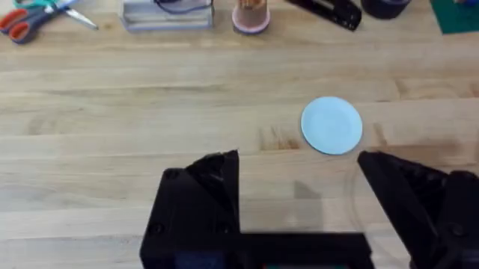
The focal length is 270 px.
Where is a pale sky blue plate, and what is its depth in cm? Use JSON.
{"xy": [331, 125], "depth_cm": 51.5}
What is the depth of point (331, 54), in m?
0.564
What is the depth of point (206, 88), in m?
0.540
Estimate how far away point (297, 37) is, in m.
0.576
